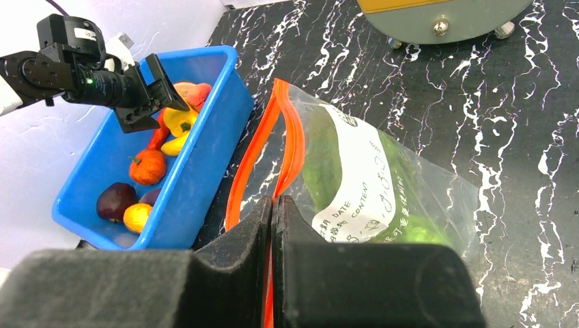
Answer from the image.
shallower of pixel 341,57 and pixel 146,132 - Pixel 341,57.
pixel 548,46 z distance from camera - 39.8 cm.
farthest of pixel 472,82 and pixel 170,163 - Pixel 170,163.
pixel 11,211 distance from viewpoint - 56.8 cm.
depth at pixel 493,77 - 41.3 cm.
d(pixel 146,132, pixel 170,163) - 10.7 cm.
